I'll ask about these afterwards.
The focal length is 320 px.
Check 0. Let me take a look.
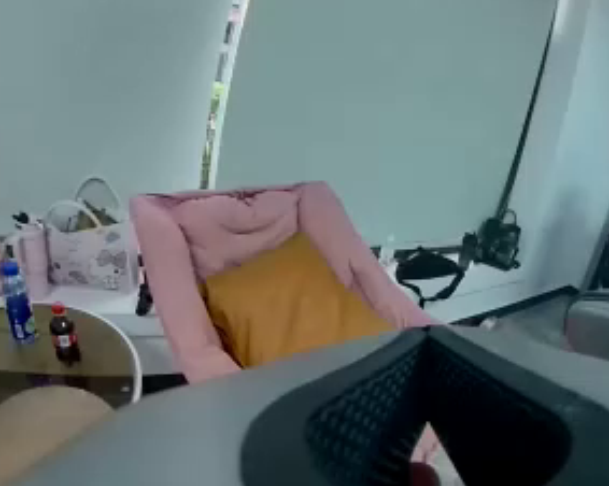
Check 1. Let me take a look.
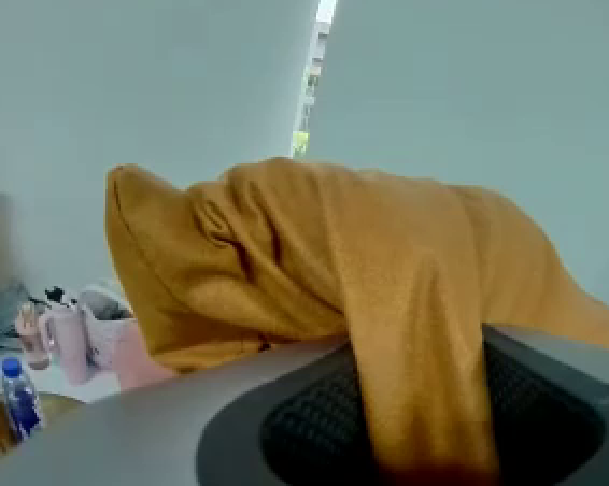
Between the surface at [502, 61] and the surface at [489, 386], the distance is 997mm.
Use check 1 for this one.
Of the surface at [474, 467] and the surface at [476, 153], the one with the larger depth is the surface at [476, 153].
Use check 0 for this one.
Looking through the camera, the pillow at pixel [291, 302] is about 782mm away.
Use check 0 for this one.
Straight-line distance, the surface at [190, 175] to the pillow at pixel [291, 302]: 693mm.
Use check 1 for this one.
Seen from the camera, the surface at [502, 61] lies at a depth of 726mm.
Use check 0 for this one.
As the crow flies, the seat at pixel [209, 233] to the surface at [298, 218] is 309mm.
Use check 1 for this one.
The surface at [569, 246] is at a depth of 960mm.
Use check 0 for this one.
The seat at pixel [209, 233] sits 811mm from the camera.
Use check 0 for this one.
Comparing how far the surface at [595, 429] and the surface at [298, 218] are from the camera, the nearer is the surface at [595, 429].
